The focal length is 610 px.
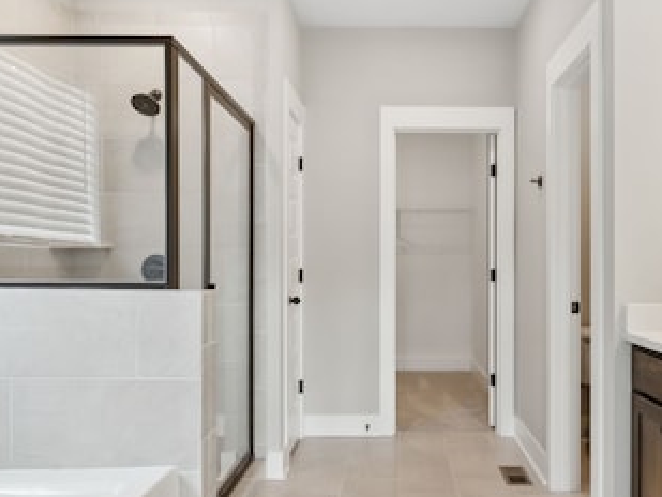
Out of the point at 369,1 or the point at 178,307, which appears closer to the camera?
the point at 178,307

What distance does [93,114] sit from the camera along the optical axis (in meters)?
2.34

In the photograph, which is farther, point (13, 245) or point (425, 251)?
point (425, 251)

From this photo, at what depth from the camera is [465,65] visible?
382 centimetres

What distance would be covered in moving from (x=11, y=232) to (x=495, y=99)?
278 centimetres

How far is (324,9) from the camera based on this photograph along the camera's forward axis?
143 inches

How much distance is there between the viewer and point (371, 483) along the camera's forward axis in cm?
302

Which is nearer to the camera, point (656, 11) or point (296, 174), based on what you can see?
point (656, 11)

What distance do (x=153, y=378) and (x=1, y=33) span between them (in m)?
1.85

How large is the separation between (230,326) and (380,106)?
68.6 inches

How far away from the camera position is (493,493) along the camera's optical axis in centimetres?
282

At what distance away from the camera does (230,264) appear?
2.89 metres

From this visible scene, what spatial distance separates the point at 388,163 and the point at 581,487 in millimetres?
2134

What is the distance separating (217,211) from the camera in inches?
103

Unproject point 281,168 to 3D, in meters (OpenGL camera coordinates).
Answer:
(-0.24, 0.42, -3.25)

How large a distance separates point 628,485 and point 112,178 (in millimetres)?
2133

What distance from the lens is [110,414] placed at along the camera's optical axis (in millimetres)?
1858

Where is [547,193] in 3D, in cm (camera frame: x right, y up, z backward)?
(108, 27, -293)

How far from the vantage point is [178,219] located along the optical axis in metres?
1.98

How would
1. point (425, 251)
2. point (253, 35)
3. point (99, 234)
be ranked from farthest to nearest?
point (425, 251)
point (253, 35)
point (99, 234)

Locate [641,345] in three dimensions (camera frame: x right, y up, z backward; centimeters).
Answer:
(106, -33, -195)

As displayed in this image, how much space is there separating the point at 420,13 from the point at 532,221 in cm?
142

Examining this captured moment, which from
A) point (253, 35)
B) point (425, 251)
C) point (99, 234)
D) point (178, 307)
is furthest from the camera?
point (425, 251)
